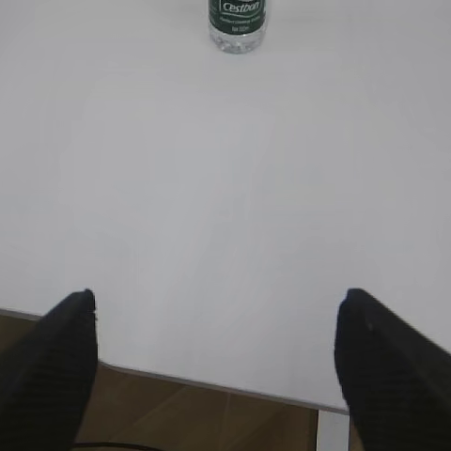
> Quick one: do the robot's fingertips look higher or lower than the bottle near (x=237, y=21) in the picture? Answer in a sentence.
The robot's fingertips are lower in the picture.
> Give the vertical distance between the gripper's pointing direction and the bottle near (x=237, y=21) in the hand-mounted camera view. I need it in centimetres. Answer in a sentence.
In the end effector frame, the vertical misalignment between the approach axis and the bottle near (x=237, y=21) is 5 cm up.
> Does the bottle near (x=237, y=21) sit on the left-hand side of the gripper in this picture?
No.
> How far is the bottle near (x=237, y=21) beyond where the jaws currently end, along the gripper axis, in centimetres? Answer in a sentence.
Looking down the gripper's axis, the fingertips are behind the bottle near (x=237, y=21) by 38 cm.
